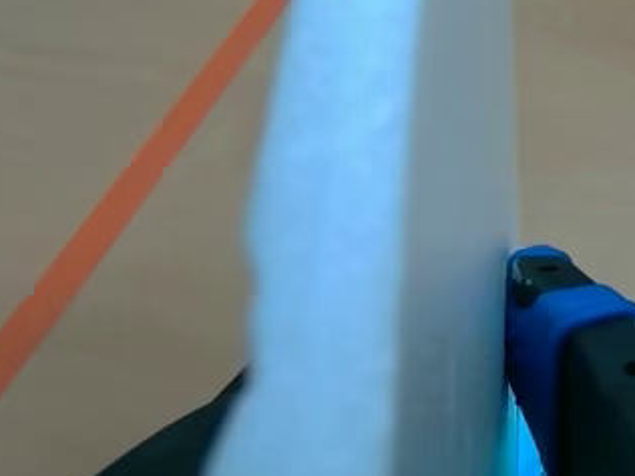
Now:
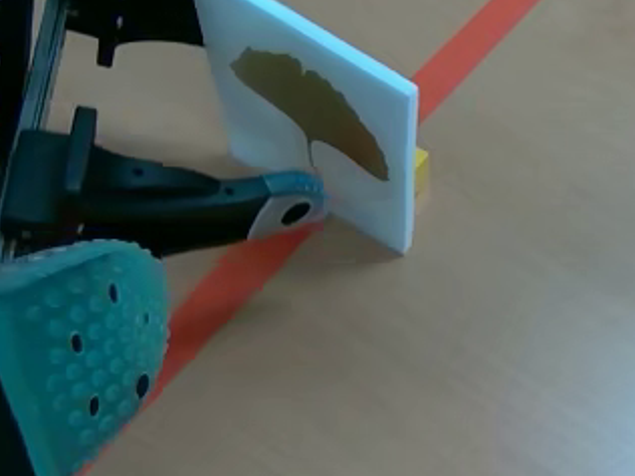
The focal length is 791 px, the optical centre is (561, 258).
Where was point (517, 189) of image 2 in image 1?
[190, 331]
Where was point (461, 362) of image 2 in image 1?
out of view
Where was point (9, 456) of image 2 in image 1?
on the gripper
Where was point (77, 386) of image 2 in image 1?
on the gripper
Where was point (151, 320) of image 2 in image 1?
on the gripper
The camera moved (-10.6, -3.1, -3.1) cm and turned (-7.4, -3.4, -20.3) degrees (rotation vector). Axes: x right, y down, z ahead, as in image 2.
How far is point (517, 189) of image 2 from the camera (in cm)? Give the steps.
Same point in image 1: (190, 331)
Lens distortion: small
Corrected for the turn = (190, 331) rotated by (7.4, 3.4, 20.3) degrees = (258, 108)
Disparity in x = 258 − 517 = -259 px
Pixels from centre = 258 − 561 = -303 px
Depth = (focal length × move right − pixels from centre × move ahead) / disparity = (791 × (-10.6) − (-303) × (-3.1)) / (-259) = (-8384.6 − 939.3) / (-259) = -9323.9 / (-259) = 36.0 cm
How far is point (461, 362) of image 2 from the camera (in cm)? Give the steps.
Same point in image 1: out of view, so can't triangulate
Depth by eye ≈ 31.3 cm
